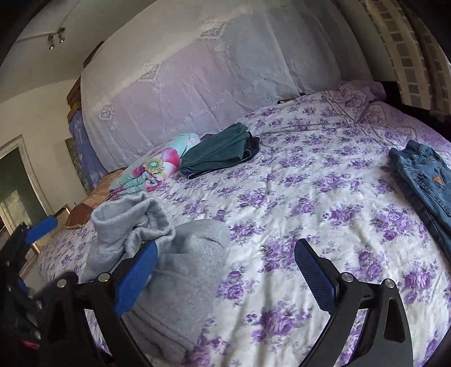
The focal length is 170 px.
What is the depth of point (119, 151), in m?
1.10
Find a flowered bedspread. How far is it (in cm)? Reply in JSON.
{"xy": [318, 181], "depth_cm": 31.1}
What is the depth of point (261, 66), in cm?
63.6
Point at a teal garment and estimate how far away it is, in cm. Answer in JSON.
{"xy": [223, 150], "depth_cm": 57.4}
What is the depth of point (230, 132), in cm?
60.2
